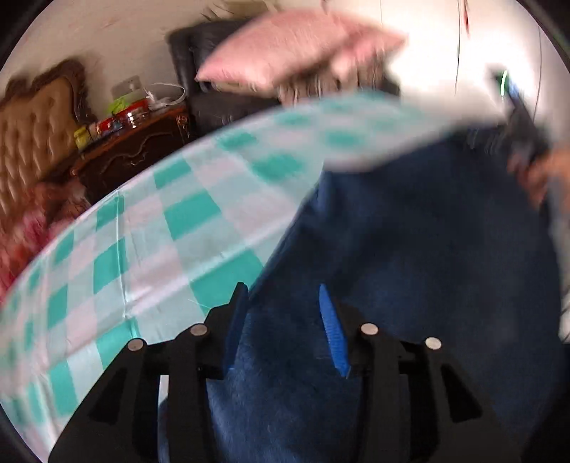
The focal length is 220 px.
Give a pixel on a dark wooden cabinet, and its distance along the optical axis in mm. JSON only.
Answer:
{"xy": [132, 150], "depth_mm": 676}

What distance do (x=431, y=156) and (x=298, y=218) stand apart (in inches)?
6.80

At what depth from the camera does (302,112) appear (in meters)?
0.356

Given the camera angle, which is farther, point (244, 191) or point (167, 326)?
point (244, 191)

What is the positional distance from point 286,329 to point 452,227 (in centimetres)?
15.8

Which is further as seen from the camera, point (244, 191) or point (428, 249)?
point (244, 191)

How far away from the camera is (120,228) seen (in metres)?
0.218

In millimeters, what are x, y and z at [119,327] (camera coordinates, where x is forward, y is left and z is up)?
(136, 140, -79)

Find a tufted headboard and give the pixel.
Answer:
[32,128]

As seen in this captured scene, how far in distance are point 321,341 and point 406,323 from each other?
56 millimetres

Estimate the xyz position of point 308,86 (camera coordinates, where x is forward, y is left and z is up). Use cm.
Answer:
(56.8, -7.6, 45.7)

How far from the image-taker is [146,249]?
0.188 m

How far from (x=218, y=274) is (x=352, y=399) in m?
0.127

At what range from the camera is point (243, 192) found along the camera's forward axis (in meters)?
0.222

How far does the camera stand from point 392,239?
152 mm

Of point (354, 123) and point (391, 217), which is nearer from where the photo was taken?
point (391, 217)

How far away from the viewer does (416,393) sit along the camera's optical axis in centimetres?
4.9

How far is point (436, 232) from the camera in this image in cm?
14.9

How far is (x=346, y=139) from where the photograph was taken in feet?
0.899
